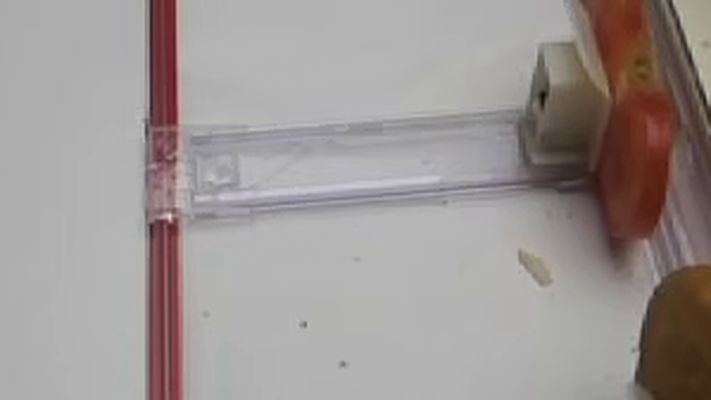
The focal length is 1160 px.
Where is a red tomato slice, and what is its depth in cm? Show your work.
Pixel: (643, 122)
Edges: (623, 240), (645, 89)
Size in pixels = sqrt((645 - 623)^2 + (240 - 89)^2) = 153 px
Physical size: about 4.9 cm
Distance = focal length * physical size / size in pixels = 1160 * 4.9 / 153 = 37.2 cm
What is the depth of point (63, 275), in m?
0.381
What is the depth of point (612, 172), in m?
0.362
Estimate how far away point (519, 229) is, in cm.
39.0
